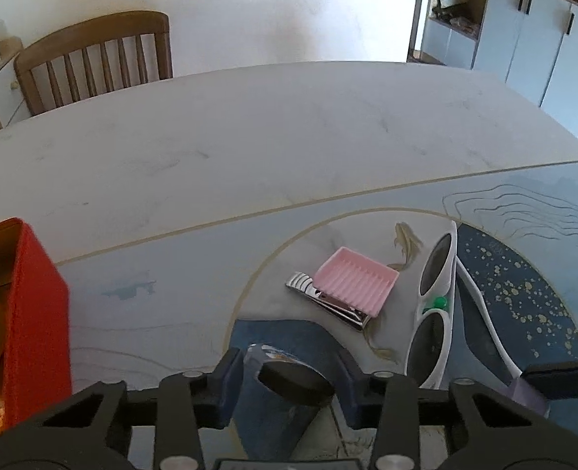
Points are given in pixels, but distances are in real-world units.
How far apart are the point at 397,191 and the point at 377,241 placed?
0.06 metres

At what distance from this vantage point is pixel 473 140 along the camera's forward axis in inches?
14.50

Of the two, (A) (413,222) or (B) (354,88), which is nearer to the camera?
(A) (413,222)

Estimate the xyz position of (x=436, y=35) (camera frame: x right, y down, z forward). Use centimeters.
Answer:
(115.7, -160.5, 244.3)

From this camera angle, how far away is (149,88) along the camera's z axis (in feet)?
1.43

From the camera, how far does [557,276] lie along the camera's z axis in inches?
9.30

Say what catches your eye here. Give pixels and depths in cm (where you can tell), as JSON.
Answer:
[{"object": "red box", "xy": [38, 305], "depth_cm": 16.5}, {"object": "dark disc", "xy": [295, 385]}, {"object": "sunglasses", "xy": [432, 305]}]

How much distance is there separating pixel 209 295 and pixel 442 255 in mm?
145

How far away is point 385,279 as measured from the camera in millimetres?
217

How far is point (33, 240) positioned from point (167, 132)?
0.21m

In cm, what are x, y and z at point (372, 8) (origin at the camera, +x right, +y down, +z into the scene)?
(28.2, -77.7, 106.2)

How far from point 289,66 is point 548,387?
1.578 feet

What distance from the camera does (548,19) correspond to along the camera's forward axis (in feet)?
4.76

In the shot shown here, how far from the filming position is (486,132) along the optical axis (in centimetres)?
38.6

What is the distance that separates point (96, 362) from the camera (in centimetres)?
18.5

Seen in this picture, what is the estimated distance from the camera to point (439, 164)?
1.075 feet

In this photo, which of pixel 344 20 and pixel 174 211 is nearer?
pixel 174 211

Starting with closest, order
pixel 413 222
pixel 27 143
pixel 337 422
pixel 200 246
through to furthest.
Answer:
1. pixel 337 422
2. pixel 200 246
3. pixel 413 222
4. pixel 27 143
